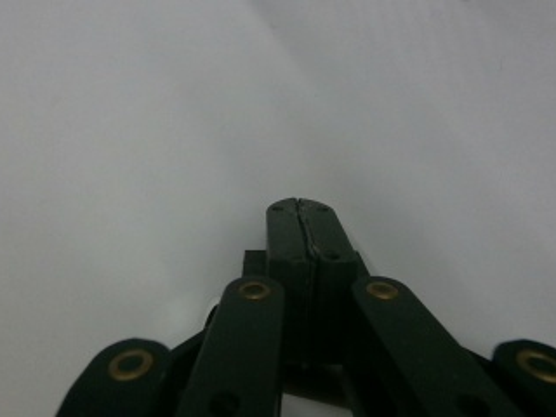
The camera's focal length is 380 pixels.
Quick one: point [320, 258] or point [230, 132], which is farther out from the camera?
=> point [230, 132]
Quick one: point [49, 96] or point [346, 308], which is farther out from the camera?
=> point [49, 96]
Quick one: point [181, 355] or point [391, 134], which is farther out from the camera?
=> point [391, 134]
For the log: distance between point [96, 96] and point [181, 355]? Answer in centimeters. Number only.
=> 9
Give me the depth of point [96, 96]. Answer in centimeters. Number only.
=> 12
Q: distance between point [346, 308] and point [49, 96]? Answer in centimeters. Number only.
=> 11
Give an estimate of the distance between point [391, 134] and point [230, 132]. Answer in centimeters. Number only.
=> 5
